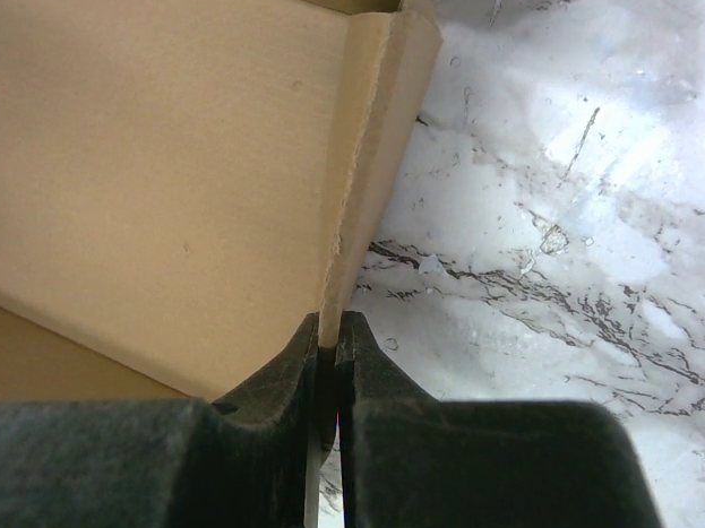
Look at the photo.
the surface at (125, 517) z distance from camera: 2.9cm.
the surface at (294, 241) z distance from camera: 17.2cm.
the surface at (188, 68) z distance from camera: 16.1cm.
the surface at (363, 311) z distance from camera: 17.9cm.
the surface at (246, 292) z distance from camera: 18.3cm.
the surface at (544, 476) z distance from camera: 3.1cm.
